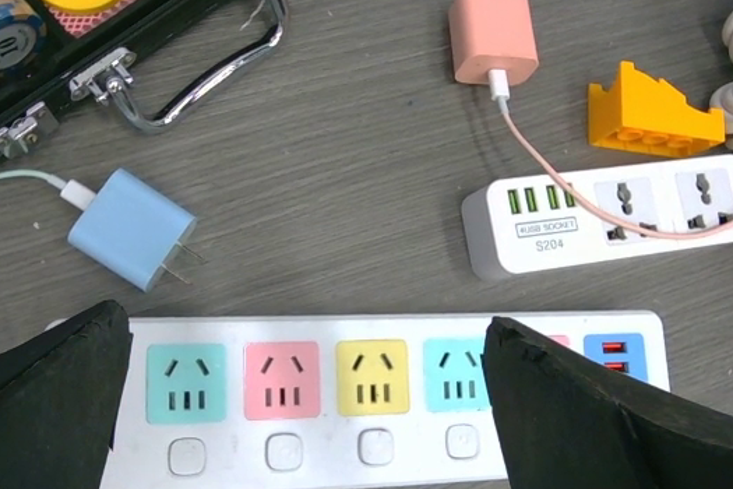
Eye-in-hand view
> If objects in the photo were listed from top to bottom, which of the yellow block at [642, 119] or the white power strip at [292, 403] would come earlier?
The yellow block.
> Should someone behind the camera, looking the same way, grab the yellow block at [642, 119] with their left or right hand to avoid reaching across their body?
Right.
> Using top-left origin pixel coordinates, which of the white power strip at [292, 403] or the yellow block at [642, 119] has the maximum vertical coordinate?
The white power strip.
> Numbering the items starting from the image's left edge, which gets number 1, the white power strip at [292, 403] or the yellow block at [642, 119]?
The white power strip.
